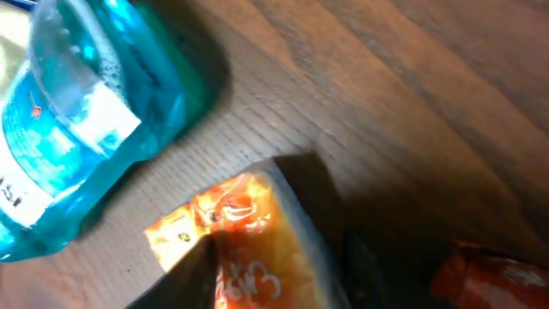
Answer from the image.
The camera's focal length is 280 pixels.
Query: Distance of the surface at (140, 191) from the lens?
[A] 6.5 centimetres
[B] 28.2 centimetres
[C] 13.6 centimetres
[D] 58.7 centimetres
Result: C
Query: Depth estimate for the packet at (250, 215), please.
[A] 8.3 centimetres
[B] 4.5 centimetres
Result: A
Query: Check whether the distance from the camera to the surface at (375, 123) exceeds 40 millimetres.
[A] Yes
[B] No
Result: A
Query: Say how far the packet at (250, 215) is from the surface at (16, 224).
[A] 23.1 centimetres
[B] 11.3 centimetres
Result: B
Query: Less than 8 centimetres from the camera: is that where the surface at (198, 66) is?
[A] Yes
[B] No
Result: B
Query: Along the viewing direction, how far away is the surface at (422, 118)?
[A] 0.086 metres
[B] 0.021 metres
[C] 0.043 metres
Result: A
